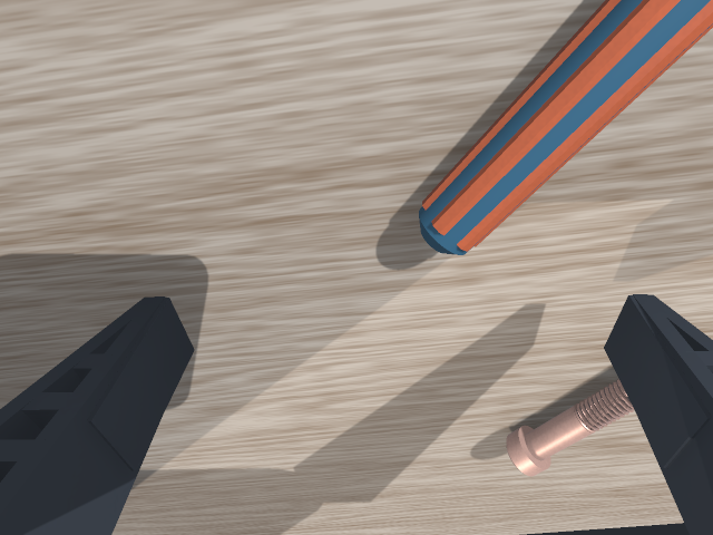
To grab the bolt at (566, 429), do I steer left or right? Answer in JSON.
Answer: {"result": "right"}
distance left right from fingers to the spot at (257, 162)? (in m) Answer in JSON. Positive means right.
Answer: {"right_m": -0.029}
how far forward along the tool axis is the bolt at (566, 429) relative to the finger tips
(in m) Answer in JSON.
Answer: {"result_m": 0.006}
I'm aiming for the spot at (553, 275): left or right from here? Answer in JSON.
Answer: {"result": "right"}
